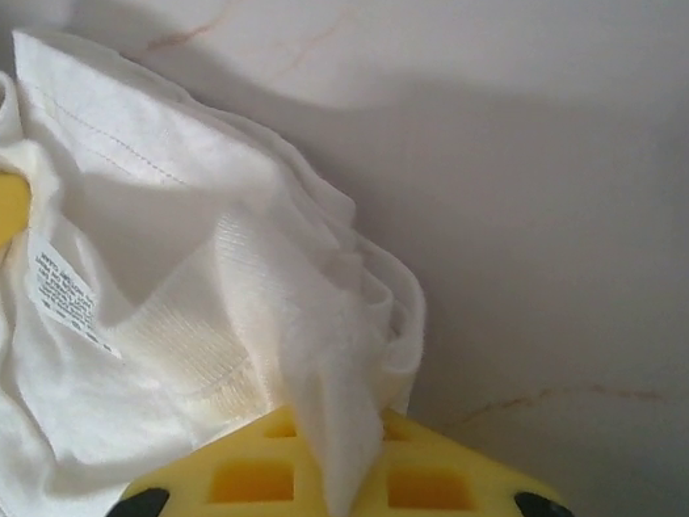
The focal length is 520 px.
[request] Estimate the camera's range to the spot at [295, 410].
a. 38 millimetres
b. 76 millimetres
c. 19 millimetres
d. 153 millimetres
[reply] b
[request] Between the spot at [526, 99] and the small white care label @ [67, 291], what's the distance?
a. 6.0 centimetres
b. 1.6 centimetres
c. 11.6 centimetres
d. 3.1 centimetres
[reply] c
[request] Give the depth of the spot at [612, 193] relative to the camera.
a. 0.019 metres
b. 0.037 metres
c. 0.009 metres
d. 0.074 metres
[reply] d
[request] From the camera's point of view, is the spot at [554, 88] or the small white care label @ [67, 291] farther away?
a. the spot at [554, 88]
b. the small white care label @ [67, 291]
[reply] b
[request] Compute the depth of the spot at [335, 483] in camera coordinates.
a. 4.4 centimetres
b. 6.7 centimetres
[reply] b
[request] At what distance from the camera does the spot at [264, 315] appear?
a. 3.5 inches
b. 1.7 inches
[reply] a
